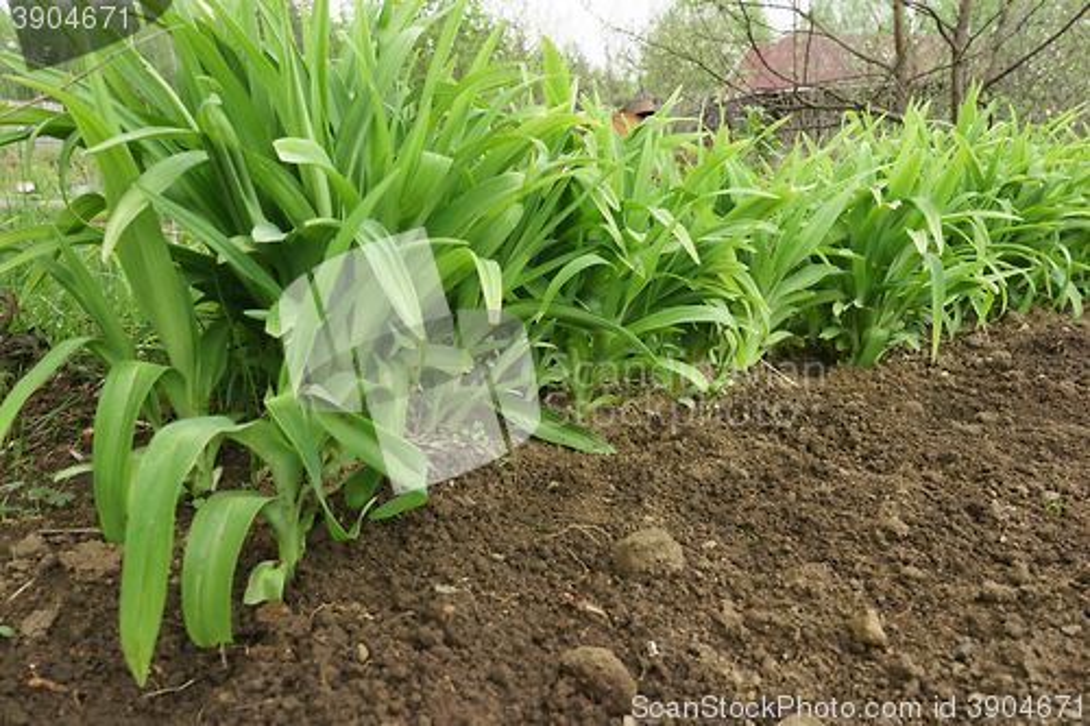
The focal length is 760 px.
Prompt: How long is the small stone in soil seen at (602,676) in reality? No need to be exact. Answer in a sentence.
Response: From one end to the other, the small stone in soil seen at (602,676) is roughly 0.05 m.

